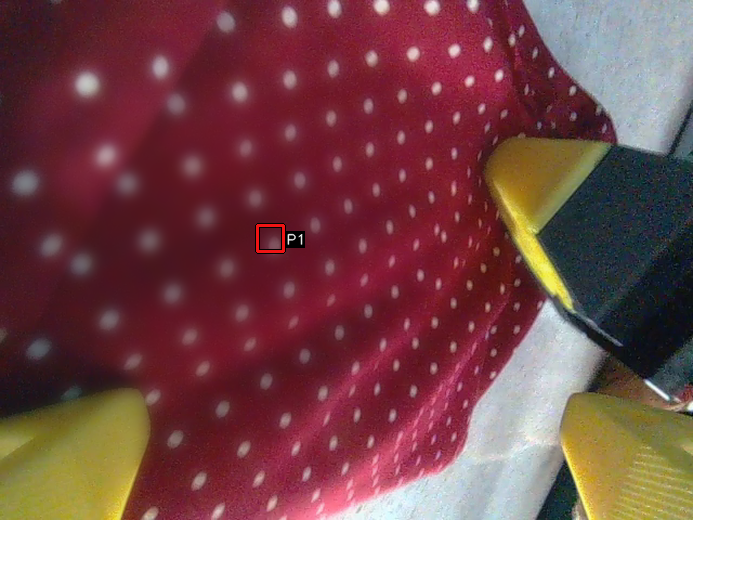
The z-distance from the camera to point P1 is 0.107 metres.
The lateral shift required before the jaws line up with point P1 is 0.021 metres left.
